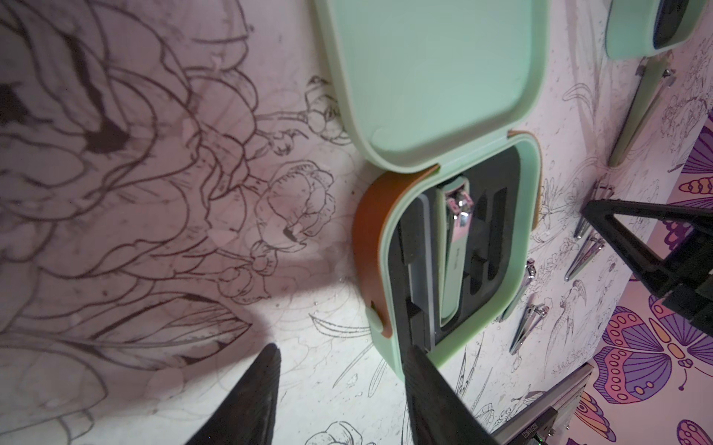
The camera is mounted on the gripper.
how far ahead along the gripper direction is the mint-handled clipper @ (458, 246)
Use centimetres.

3.8

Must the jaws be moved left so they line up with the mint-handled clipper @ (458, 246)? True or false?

False.

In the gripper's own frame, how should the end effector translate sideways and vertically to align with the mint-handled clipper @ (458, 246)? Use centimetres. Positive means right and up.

5.5, 2.3

